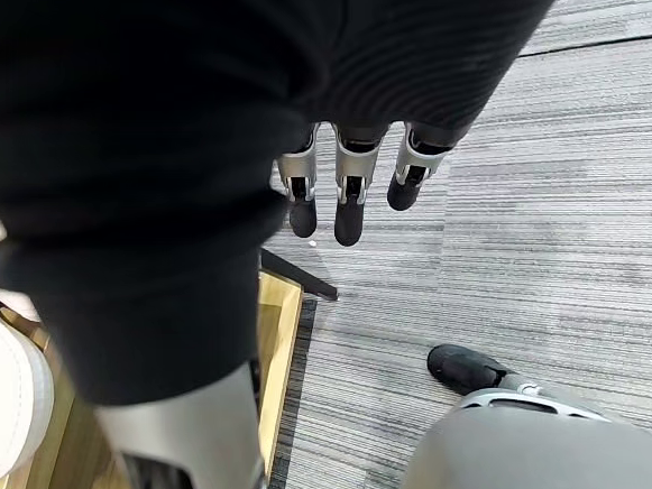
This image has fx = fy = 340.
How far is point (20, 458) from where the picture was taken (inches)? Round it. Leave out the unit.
8
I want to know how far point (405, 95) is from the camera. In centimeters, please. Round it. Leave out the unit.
7
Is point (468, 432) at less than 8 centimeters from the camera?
no
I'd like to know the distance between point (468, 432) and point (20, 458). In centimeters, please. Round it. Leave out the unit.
25
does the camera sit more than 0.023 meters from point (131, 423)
yes
